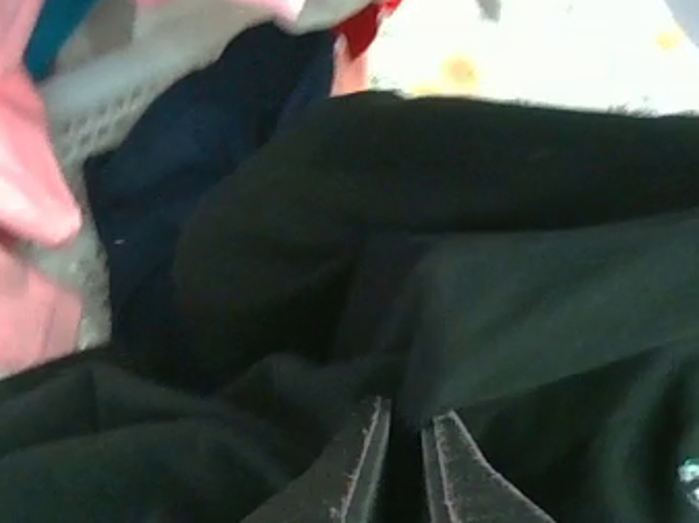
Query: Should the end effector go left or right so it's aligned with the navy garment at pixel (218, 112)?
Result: left
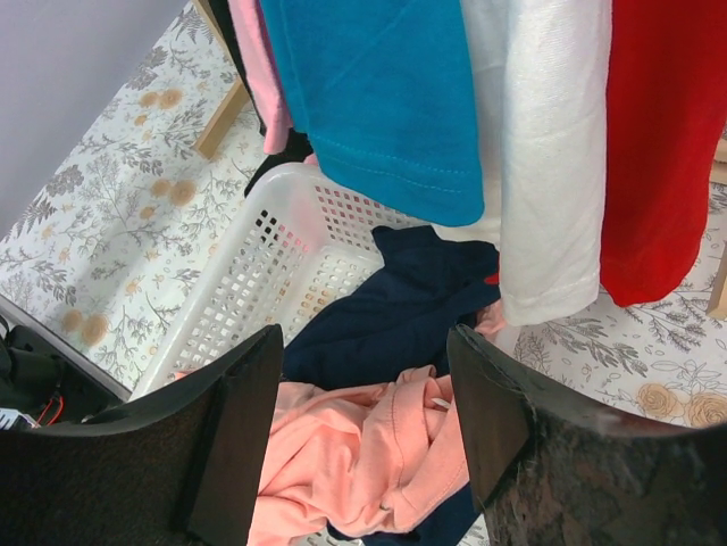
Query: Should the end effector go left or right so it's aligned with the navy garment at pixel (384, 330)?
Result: right
